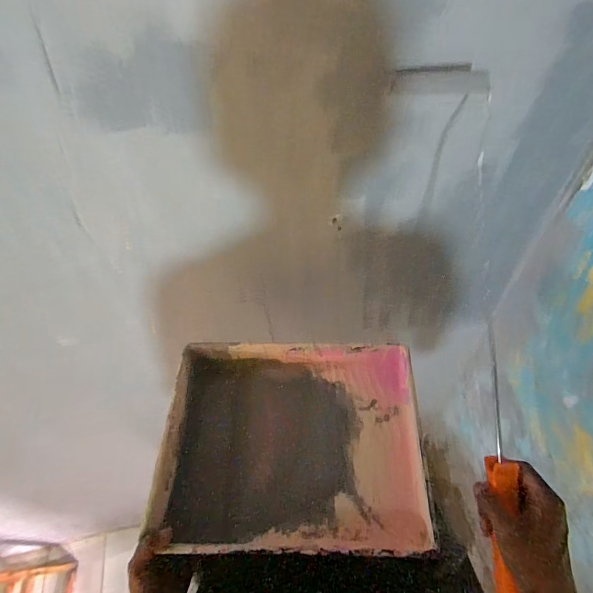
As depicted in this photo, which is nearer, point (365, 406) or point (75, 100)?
point (75, 100)

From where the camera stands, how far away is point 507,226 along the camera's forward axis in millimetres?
821

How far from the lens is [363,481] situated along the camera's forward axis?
515 millimetres

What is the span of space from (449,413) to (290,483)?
818mm

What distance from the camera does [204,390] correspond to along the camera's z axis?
1.942 feet

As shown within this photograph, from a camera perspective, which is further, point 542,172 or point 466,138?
point 542,172

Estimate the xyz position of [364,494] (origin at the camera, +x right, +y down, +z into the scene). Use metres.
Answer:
(0.089, 0.260, 0.503)

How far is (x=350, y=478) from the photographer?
1.708ft

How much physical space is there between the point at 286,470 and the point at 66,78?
0.563 m

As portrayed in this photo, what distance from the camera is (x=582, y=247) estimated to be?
0.758 metres

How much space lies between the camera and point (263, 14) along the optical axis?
0.427 meters

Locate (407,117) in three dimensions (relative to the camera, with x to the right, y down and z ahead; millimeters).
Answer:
(166, -266, 569)

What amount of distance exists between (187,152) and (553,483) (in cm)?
116.7

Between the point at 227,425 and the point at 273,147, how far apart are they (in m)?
0.414

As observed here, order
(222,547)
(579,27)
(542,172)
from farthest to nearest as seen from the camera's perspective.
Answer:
1. (542,172)
2. (579,27)
3. (222,547)

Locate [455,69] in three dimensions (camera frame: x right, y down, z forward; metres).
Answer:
(0.217, -0.310, 0.521)

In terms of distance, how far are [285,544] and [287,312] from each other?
0.438 metres

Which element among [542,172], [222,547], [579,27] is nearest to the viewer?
[222,547]

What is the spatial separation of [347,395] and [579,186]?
1.964 ft

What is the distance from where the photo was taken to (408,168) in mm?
640

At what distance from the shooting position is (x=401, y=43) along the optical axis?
19.11 inches

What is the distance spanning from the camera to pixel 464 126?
58.1cm

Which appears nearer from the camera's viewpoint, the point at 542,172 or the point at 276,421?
the point at 276,421
